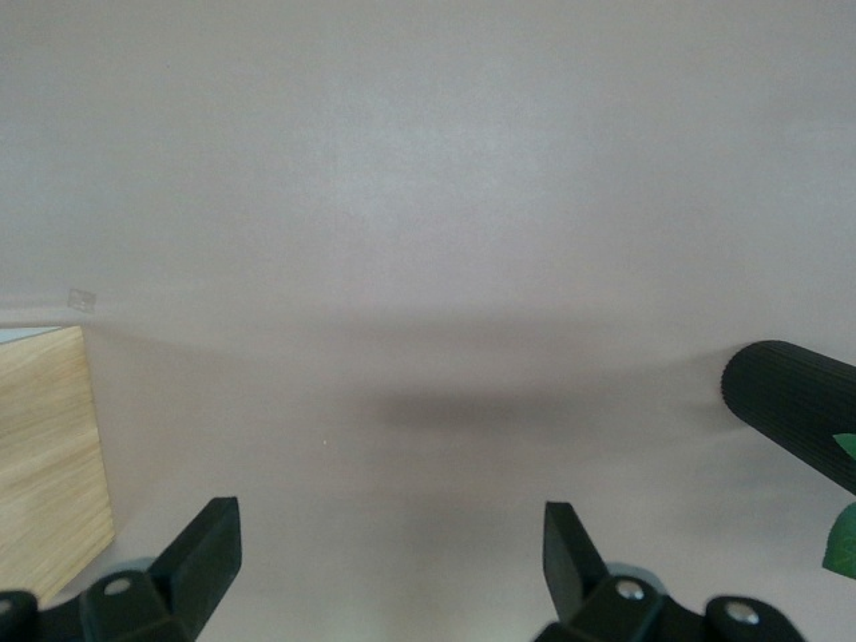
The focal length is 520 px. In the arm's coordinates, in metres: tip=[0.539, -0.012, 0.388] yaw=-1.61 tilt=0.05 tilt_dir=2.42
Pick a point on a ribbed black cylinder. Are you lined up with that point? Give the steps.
Ribbed black cylinder: pixel (793, 408)
Spot straight below the gripper: (429, 322)
Gap right in the image ≈ 0.314 m
Gap up in the image ≈ -0.060 m
Image right, in the arm's axes = (cos(yaw), sin(yaw)) = (cos(-1.61), sin(-1.61)) = (-0.039, -0.999)
Image up, in the arm's axes = (-sin(yaw), cos(yaw)) = (0.999, -0.039)
Move = gap right × image right + gap up × image up = 0.314 × (-0.039, -0.999) + (-0.060) × (0.999, -0.039) = (-0.072, -0.311) m
New position = tip + move = (0.539, -0.012) + (-0.072, -0.311) = (0.467, -0.323) m
Distance to move = √((-0.072)² + (-0.311)²) = 0.319 m
Lined up (within 0.02 m)? 0.319 ≥ 0.02, so no
